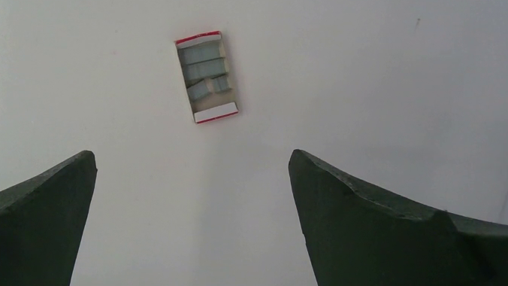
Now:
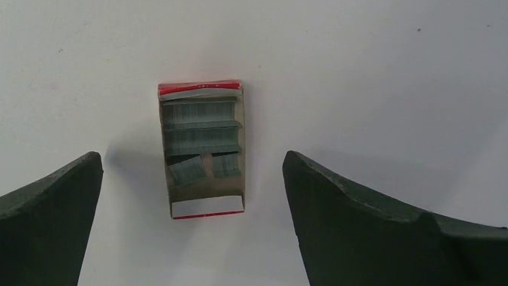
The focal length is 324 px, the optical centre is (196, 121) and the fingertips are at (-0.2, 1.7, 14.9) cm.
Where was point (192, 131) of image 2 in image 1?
[197, 64]
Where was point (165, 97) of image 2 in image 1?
[179, 46]
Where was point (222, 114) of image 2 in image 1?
[213, 51]
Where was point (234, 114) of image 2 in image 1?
[219, 51]
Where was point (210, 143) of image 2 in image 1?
[209, 70]
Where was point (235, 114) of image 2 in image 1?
[220, 51]
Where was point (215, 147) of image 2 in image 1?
[212, 72]
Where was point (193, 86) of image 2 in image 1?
[193, 37]
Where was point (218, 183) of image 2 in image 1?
[218, 96]
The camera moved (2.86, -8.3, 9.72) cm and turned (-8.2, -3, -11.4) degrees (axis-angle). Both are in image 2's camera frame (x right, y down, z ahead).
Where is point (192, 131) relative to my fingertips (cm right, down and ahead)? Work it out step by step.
In image 1: (197, 64)
Lens distortion: small
Corrected for the turn = (197, 64) rotated by (8.2, 3, 11.4) degrees = (231, 18)
Disparity in y = 18 - 131 = -113 px
Pixels from centre = 18 - 121 = -103 px
Depth = (focal length * move down - pixels from centre * move ahead) / disparity = (324 * (-8.3) - (-103) * 9.72) / (-113) = (-2689.2 - (-1001.16)) / (-113) = -1688.04 / (-113) = 14.9 cm
Right of the camera = (x - centre x) * depth / focal length = (192 - 196) * 14.9 / 324 = -0.2 cm
Down from the camera = (y - centre y) * depth / focal length = (131 - 121) * 14.9 / 324 = 0.5 cm
From the fingertips = (right, down, depth) - fingertips = (-0.2, 0.5, 14.9) - (-0.2, 1.7, 14.9) = (0.0, -1.2, 0.0) cm
Between the fingers? maybe
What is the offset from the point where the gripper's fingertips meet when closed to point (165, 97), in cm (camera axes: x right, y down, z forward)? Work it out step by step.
In image 1: (179, 46)
Lens distortion: small
Corrected for the turn = (179, 46) rotated by (8.2, 3, 11.4) degrees = (216, -5)
Disparity in y = -5 - 97 = -102 px
Pixels from centre = -5 - 121 = -126 px
Depth = (focal length * move down - pixels from centre * move ahead) / disparity = (324 * (-8.3) - (-126) * 9.72) / (-102) = (-2689.2 - (-1224.72)) / (-102) = -1464.48 / (-102) = 14.4 cm
Right of the camera = (x - centre x) * depth / focal length = (165 - 196) * 14.4 / 324 = -1.4 cm
Down from the camera = (y - centre y) * depth / focal length = (97 - 121) * 14.4 / 324 = -1.1 cm
From the fingertips = (right, down, depth) - fingertips = (-1.4, -1.1, 14.4) - (-0.2, 1.7, 14.9) = (-1.2, -2.8, -0.5) cm
Between the fingers? no
